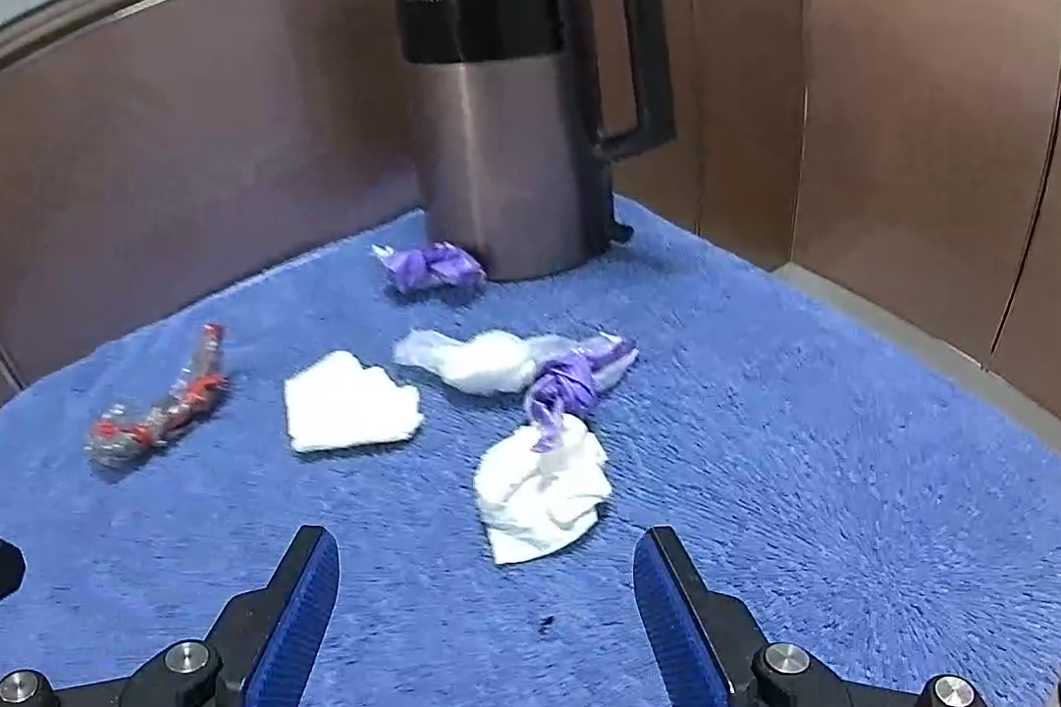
Q: Reading the image from right to left, which do you come to first, the folded white tissue near (351, 413) or the crumpled white tissue near (543, 491)?
A: the crumpled white tissue
Q: Sweeping your eyes across the image from right to left, which do you reach first, the folded white tissue near (351, 413) or the crumpled white tissue near (543, 491)?
A: the crumpled white tissue
